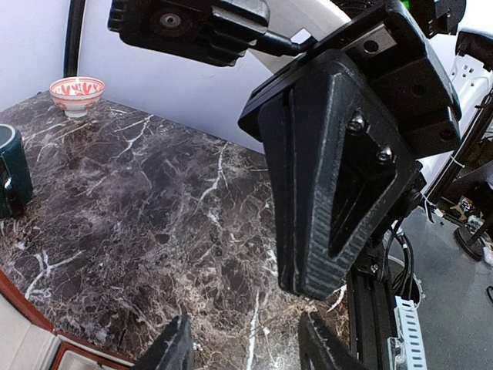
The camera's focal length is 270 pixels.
The forward offset of the dark mug from the gripper's fingertips along the gripper's axis is 14.4 cm.
In the left-right direction, the dark mug is displaced from the claw by 25.9 cm to the left.
